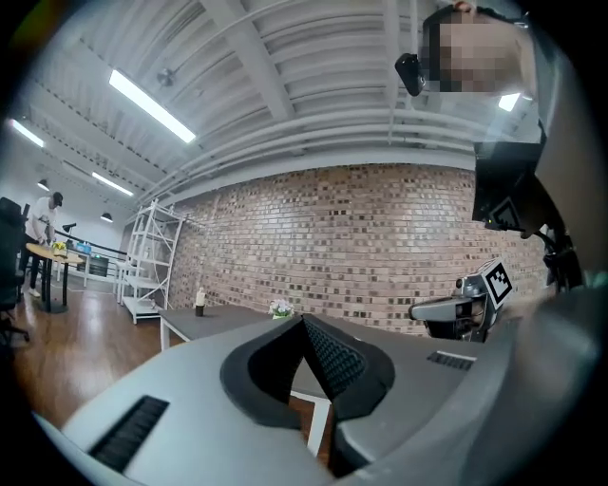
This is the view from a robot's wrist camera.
- Is it the point at x=363, y=120 or the point at x=247, y=121 that's closer to the camera? Reply in plain English.
- That would be the point at x=363, y=120.
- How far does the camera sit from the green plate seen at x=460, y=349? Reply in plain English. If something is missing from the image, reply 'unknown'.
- unknown
- what's the real distance the table seen at x=195, y=322 to the point at x=321, y=264
Reply in plain English. If something is missing from the image, reply 'unknown'.
- roughly 1.08m
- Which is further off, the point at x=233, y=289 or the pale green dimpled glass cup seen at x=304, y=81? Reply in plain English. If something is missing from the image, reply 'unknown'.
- unknown
- Along the viewing direction, how far away is the point at x=231, y=242? Reply in plain English.
- Its depth is about 1.67m.
